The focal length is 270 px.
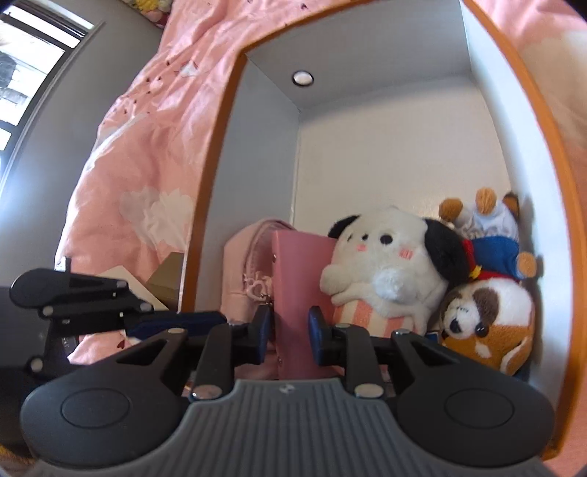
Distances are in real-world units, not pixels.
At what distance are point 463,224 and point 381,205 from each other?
93mm

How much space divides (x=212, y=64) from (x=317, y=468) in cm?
54.8

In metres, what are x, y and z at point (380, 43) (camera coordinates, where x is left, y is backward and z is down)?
(-0.084, -0.193, -0.189)

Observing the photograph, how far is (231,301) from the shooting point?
7.09 inches

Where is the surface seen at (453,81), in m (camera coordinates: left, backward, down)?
(-0.168, -0.206, -0.170)

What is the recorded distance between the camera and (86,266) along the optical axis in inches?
12.36

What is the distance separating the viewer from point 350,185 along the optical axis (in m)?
0.251

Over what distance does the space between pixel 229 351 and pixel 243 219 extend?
15.4 centimetres

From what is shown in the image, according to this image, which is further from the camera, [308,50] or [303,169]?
[303,169]

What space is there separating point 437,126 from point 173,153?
38.3cm

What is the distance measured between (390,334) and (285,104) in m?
0.260

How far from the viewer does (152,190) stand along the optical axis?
15.93 inches

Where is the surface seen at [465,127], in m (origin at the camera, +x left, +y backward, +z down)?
(-0.161, -0.196, -0.111)

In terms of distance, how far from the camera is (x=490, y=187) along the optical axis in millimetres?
177

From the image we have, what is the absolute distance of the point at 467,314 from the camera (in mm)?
125

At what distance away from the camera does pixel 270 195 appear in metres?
0.252

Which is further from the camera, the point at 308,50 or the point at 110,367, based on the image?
the point at 308,50

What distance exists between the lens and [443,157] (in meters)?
0.205

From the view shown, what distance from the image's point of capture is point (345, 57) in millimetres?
217

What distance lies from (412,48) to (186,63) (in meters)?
0.523

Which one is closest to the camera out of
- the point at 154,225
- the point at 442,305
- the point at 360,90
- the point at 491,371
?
the point at 491,371

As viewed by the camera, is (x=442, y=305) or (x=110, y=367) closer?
(x=110, y=367)

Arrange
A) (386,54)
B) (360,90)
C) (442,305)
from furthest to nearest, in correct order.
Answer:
(360,90)
(386,54)
(442,305)
